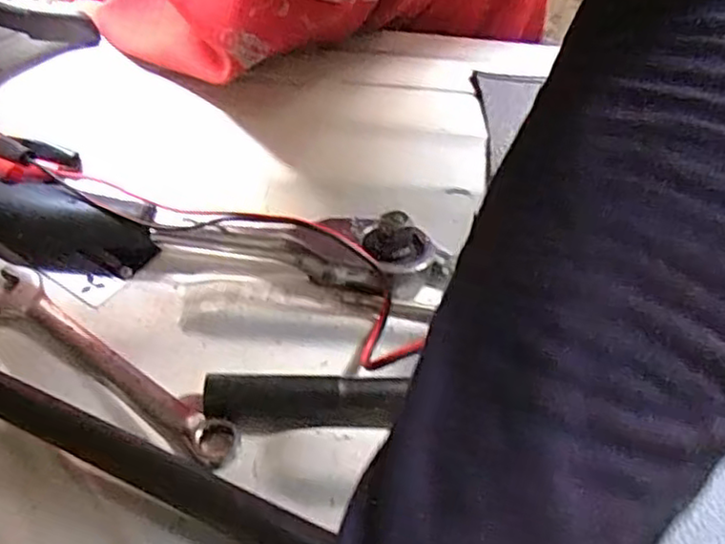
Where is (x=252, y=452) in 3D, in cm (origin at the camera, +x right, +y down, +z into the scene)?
(-4.5, 7.4, 27.4)

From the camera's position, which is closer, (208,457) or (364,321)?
(208,457)

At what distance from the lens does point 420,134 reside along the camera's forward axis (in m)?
0.387

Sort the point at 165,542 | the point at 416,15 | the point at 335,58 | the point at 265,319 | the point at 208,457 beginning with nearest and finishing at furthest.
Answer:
the point at 165,542, the point at 208,457, the point at 265,319, the point at 335,58, the point at 416,15

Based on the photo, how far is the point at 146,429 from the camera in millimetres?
275

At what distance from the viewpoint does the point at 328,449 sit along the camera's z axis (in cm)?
27.5

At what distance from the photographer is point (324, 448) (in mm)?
275

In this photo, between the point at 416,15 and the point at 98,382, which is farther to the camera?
the point at 416,15

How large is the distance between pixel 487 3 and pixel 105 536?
42.9 centimetres

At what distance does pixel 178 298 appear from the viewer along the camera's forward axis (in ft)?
1.063

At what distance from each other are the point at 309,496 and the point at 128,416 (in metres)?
0.084

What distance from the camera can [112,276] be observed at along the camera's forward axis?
328 millimetres

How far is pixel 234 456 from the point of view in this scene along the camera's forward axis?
0.882ft

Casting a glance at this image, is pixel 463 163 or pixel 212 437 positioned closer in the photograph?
pixel 212 437

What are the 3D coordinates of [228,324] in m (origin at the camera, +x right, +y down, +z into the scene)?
(-0.063, 0.025, 0.315)

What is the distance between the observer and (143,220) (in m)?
0.326

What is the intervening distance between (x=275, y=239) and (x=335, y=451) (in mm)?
103

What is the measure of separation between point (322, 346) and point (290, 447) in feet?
0.175

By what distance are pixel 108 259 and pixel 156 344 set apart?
5.7cm

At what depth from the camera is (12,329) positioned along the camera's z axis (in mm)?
295

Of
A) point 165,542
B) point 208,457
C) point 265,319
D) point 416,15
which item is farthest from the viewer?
point 416,15

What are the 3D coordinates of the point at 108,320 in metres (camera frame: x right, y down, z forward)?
(-0.120, 0.023, 0.313)

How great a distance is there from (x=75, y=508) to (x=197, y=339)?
92 millimetres
